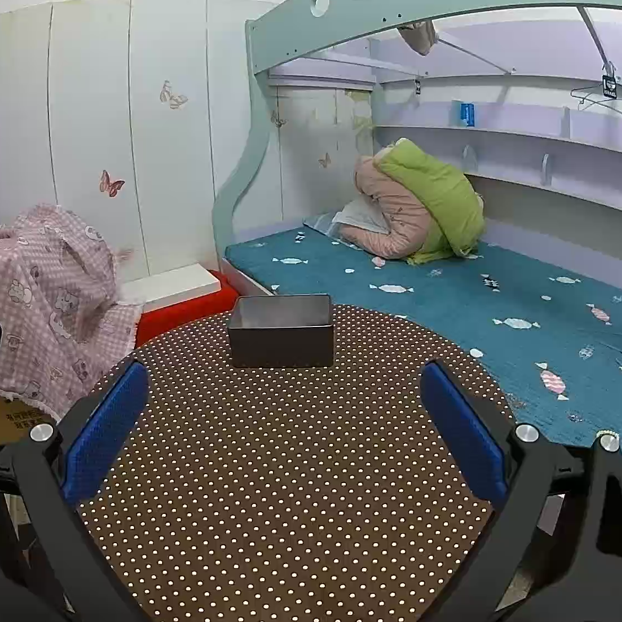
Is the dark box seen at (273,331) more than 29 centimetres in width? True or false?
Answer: false
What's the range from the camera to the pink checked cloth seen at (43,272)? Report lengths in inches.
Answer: 31.5 inches
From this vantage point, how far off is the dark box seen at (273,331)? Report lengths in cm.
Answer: 44.4 centimetres
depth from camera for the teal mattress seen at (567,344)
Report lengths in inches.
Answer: 30.5 inches
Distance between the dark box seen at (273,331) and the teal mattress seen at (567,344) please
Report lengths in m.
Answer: 0.979 metres
